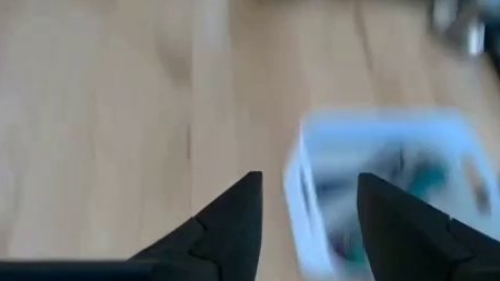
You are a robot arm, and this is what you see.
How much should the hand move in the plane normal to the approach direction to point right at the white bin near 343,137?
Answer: 6.1 centimetres to the right; 9.5 centimetres down
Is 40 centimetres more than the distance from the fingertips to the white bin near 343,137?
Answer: yep
